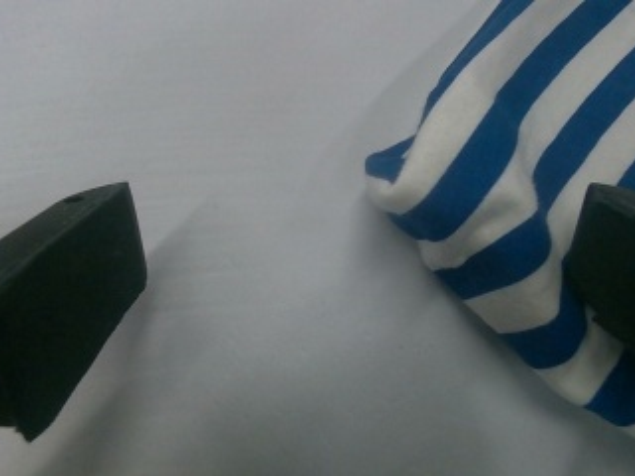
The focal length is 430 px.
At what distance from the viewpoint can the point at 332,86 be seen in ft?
0.40

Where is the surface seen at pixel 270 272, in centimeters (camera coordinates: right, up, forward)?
(-1.1, -0.8, 10.5)

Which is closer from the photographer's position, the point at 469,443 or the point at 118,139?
the point at 469,443

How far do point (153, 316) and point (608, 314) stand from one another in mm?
93

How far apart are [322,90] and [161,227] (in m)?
0.06

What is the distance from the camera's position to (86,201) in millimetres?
77

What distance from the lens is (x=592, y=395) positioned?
0.09 m

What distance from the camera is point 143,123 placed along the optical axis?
0.12 meters

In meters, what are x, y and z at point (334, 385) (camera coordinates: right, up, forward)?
(0.004, -0.033, 0.097)

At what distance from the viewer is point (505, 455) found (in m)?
0.09

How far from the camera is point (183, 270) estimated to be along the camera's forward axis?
0.344 ft

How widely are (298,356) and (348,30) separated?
0.10 m

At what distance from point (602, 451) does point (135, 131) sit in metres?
0.14

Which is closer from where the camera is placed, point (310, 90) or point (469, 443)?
point (469, 443)

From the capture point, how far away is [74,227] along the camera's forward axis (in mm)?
69

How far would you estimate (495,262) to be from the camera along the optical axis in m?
0.08

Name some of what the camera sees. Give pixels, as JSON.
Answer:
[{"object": "cloth", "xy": [540, 179]}]
